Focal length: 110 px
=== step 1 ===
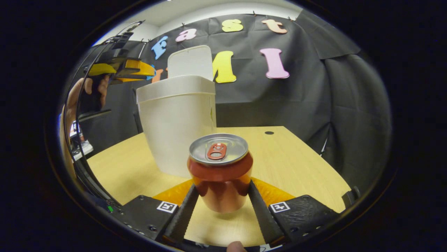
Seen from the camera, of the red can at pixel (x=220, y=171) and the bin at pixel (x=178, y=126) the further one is the bin.
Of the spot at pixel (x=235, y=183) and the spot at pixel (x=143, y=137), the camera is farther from the spot at pixel (x=143, y=137).
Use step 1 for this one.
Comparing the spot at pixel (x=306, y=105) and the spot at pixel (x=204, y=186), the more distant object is the spot at pixel (x=306, y=105).
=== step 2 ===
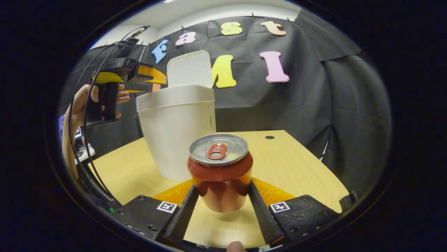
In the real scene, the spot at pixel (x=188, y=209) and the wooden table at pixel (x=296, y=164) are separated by 37.8cm, point to point.
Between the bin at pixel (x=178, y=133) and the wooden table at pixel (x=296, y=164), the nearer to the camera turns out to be the bin.
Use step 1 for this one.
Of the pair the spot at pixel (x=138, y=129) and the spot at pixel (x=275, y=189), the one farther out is the spot at pixel (x=138, y=129).
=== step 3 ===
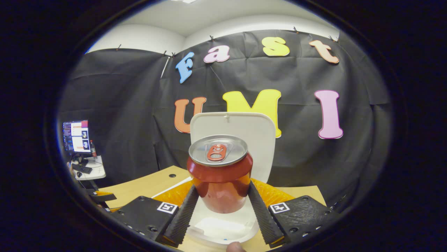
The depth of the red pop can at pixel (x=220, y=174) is 8.1cm.
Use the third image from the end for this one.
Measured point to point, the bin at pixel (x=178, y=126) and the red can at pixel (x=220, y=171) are 18.9cm apart.
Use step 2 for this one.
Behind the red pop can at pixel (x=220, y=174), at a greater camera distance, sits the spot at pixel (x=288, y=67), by 46.4cm.
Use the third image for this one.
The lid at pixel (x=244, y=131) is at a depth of 21.4cm.
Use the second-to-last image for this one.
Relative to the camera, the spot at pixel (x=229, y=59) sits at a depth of 65.6cm.
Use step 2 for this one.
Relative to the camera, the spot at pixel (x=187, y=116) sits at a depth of 23.0cm.
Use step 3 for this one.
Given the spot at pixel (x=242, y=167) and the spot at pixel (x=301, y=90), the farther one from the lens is the spot at pixel (x=301, y=90).
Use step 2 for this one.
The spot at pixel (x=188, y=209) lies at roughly 7.3cm from the camera.
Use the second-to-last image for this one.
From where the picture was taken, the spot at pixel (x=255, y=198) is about 8.8cm away.
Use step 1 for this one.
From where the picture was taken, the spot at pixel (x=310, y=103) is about 57.9cm away.
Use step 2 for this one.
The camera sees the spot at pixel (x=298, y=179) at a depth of 23.7cm.
